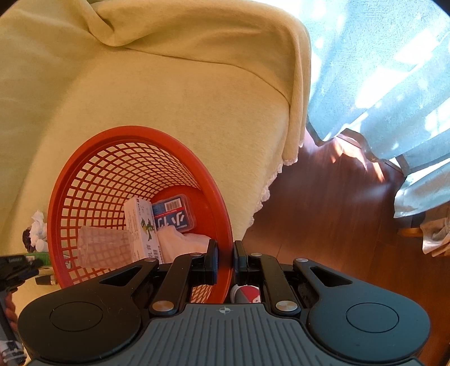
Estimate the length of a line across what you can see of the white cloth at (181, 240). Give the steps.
Real span ≈ 6.5 cm
Edge pixels: (160, 246), (203, 235)
Span in the image = √((203 - 160)² + (246 - 235)²) = 44 px
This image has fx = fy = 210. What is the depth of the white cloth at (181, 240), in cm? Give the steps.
Distance from the camera = focal length · real span / span in the image = 210 · 6.5 / 44 = 31.0 cm
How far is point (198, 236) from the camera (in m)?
0.299
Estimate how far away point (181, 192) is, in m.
0.314
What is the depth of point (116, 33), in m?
0.397
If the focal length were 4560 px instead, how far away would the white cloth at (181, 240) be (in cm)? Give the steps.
Distance from the camera = focal length · real span / span in the image = 4560 · 6.5 / 44 = 673.6 cm
